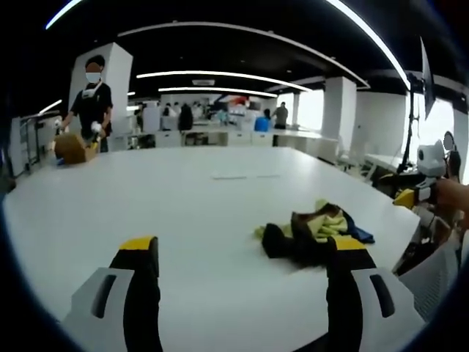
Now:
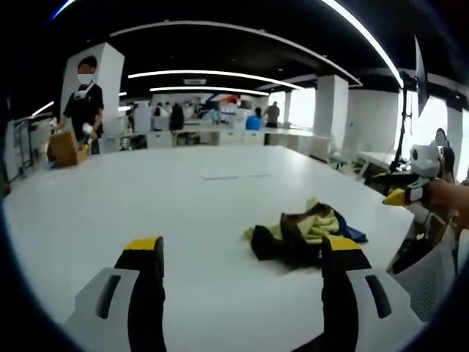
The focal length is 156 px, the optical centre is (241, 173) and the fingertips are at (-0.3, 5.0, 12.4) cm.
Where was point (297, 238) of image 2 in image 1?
[307, 237]
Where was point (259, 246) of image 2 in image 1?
[270, 244]
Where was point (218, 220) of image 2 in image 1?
[227, 219]
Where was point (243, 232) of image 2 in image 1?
[253, 231]
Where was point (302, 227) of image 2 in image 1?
[312, 226]
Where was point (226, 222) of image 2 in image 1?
[236, 221]
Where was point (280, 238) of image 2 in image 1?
[291, 237]
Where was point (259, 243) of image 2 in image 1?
[270, 241]
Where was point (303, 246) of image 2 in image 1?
[313, 245]
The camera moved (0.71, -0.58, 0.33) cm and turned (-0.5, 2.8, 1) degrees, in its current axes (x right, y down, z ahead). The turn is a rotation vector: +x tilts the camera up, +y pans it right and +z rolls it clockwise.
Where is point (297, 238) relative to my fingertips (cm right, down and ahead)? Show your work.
Match in image 1: (307, 237)
Lens distortion: too large to triangulate
Depth by eye: about 24.9 cm
Right of the camera: about 10.0 cm
Down from the camera: about 11.6 cm
From the fingertips = (right, down, depth) - fingertips = (10.0, 11.6, 24.9) - (-0.3, 5.0, 12.4) = (10.3, 6.6, 12.5) cm
Would the fingertips close on that exact spot? no
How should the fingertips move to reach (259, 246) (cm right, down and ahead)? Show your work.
Match in image 1: (270, 244)
Lens distortion: small
Without the rotation = (270, 244) rotated by (0.5, -2.8, -1) degrees = (263, 241)
Disparity in y = 241 - 246 = -5 px, too small to triangulate
Depth by eye: about 26.3 cm
Right of the camera: about 3.4 cm
Down from the camera: about 13.4 cm
From the fingertips = (right, down, depth) - fingertips = (3.4, 13.4, 26.3) - (-0.3, 5.0, 12.4) = (3.7, 8.4, 13.9) cm
Would the fingertips close on that exact spot? no
